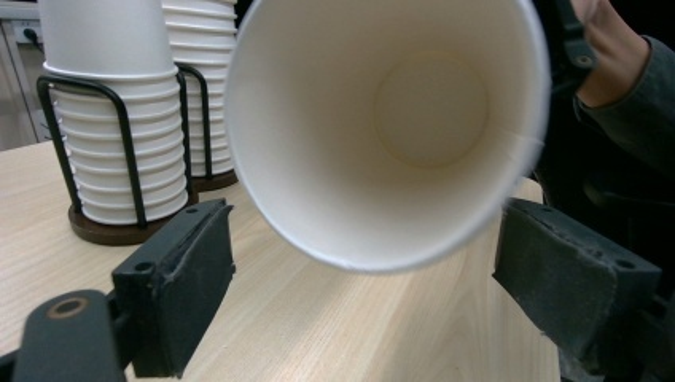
The actual distance between the spot at x=132, y=177 and the spot at x=371, y=285 is close to 20.0 centimetres.
Going straight from the spot at x=96, y=109 to the spot at x=45, y=207 covers 14.4 centimetres.
The nearer to the camera, of the spot at x=45, y=207 and the spot at x=362, y=347, is the spot at x=362, y=347.
